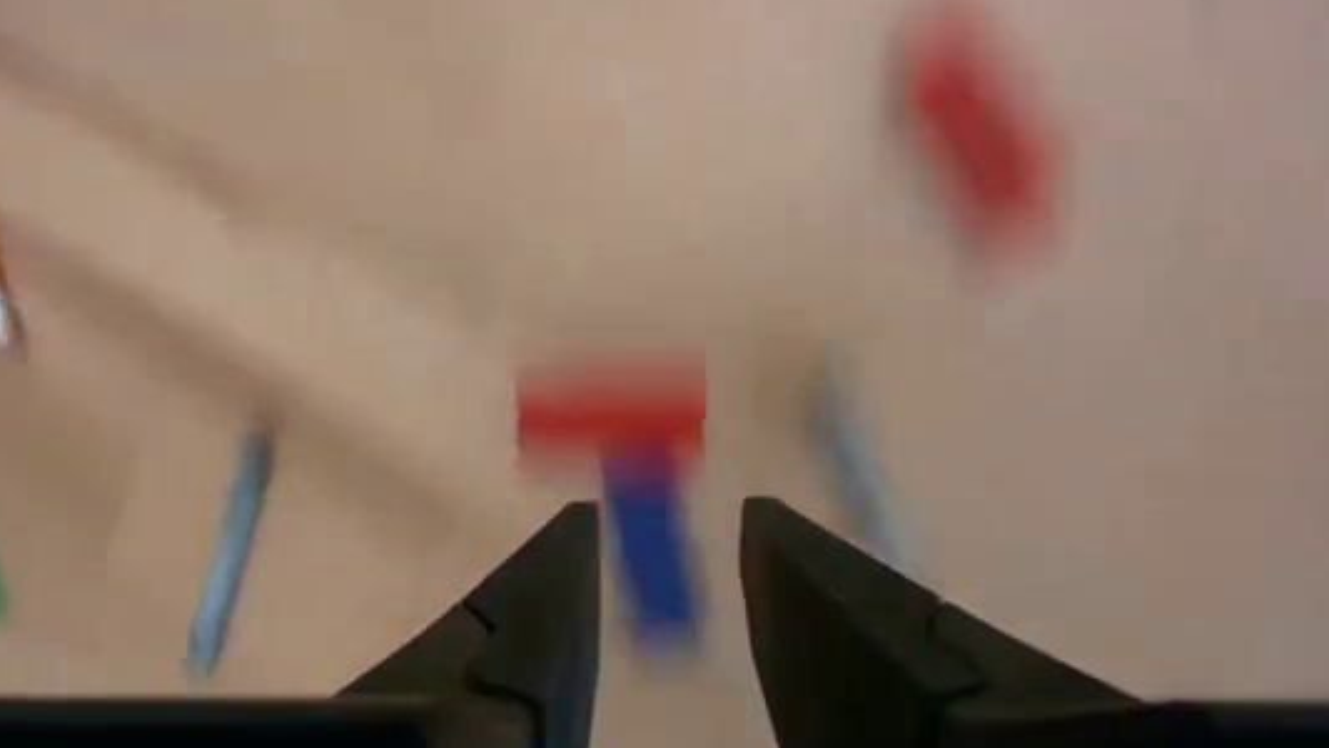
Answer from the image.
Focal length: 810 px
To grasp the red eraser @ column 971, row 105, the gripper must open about 2.3 cm.
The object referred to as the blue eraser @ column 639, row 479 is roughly 5.3 cm long.
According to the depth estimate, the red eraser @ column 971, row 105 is 18.5 cm from the camera.
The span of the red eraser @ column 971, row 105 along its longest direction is 5.9 cm.
